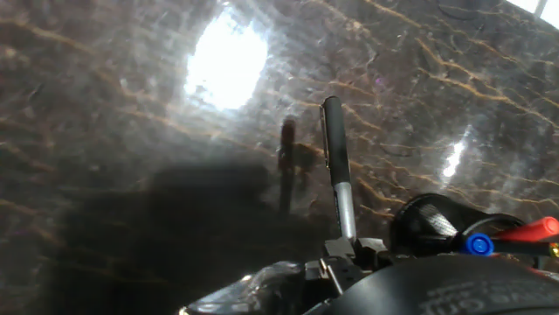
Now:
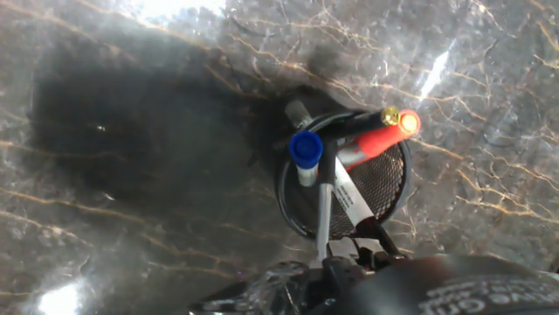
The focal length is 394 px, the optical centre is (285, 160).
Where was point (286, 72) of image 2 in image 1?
[416, 181]
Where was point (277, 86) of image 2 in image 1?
[410, 192]
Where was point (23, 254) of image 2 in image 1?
out of view
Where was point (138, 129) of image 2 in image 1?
[307, 226]
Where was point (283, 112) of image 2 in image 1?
[417, 213]
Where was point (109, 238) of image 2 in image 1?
out of view
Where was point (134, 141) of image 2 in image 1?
[303, 236]
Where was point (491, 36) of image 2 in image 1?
out of view
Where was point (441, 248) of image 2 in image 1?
out of view
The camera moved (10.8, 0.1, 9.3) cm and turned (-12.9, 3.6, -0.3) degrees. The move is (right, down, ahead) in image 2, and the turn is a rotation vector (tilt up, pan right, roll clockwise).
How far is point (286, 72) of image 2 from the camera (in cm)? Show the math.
Same point in image 1: (416, 181)
Lens distortion: small
Without the rotation = (416, 181) rotated by (12.9, -3.6, 0.3) degrees = (391, 93)
Parallax in x = 391 - 286 = 105 px
Pixels from centre = 391 - 285 = 106 px
Depth = (focal length · move right - pixels from centre · move ahead) / parallax = (394 · 10.8 - 106 · 9.3) / 105 = (4255.2 - 985.8) / 105 = 3269.4 / 105 = 31.1 cm
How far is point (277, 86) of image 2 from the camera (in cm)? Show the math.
Same point in image 1: (410, 192)
Lens distortion: small
Without the rotation = (410, 192) rotated by (12.9, -3.6, 0.3) degrees = (384, 104)
Parallax in x = 384 - 277 = 107 px
Pixels from centre = 384 - 285 = 99 px
Depth = (focal length · move right - pixels from centre · move ahead) / parallax = (394 · 10.8 - 99 · 9.3) / 107 = (4255.2 - 920.7) / 107 = 3334.5 / 107 = 31.2 cm
